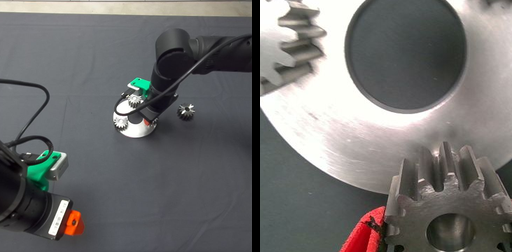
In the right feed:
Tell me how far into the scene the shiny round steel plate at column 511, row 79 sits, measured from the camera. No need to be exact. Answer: 11 centimetres.
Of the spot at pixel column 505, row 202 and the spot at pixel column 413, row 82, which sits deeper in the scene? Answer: The spot at pixel column 413, row 82.
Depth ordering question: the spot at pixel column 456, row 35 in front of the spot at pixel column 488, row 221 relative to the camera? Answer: Nope.
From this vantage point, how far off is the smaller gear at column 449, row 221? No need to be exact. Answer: 9 centimetres.
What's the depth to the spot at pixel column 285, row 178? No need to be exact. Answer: 15 centimetres.
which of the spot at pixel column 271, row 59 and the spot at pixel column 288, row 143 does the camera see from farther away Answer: The spot at pixel column 288, row 143.
